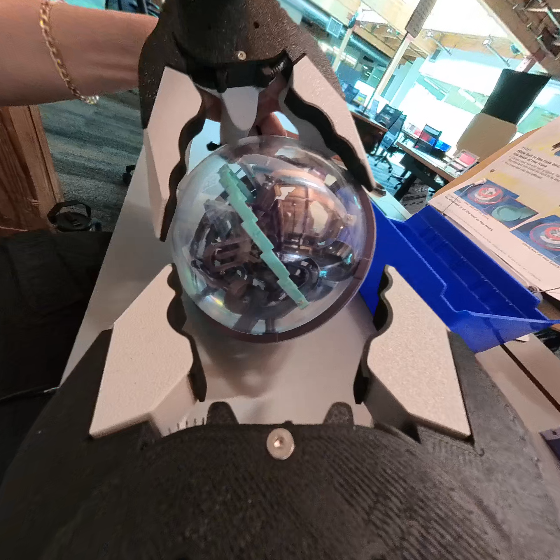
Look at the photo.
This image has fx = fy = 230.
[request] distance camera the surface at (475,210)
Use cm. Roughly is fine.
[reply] Approximately 42cm.
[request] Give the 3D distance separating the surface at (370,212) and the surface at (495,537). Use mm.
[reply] Approximately 160mm.
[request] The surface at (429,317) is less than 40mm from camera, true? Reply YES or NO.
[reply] NO.
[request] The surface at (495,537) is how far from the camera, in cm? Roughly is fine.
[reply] Approximately 4cm.
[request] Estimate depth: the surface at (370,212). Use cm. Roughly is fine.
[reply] Approximately 17cm.
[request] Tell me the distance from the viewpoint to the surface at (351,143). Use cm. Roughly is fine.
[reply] Approximately 17cm.
